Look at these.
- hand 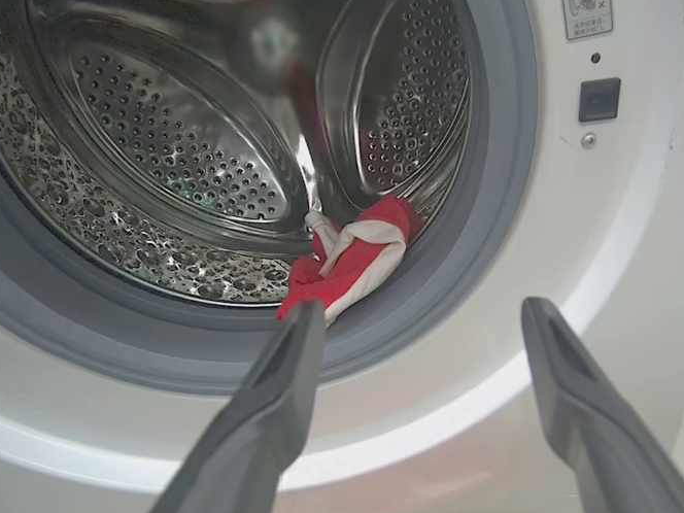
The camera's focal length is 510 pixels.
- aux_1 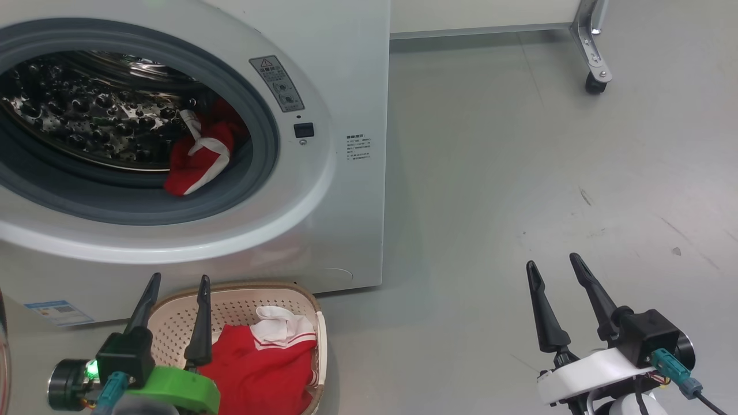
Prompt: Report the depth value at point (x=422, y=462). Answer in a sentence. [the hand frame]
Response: From where the picture was taken, point (x=422, y=462) is about 0.357 m away.

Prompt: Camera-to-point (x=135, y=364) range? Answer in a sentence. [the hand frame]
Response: Along the camera's viewing axis, point (x=135, y=364) is 0.319 m out.

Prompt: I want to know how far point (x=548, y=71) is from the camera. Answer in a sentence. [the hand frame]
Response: Point (x=548, y=71) appears at a camera distance of 0.231 m.

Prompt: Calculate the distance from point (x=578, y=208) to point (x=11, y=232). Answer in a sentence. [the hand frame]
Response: Measured in 3D, the distance from point (x=578, y=208) to point (x=11, y=232) is 0.322 m.

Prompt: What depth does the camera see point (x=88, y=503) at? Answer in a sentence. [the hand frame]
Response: The camera sees point (x=88, y=503) at a depth of 0.354 m.

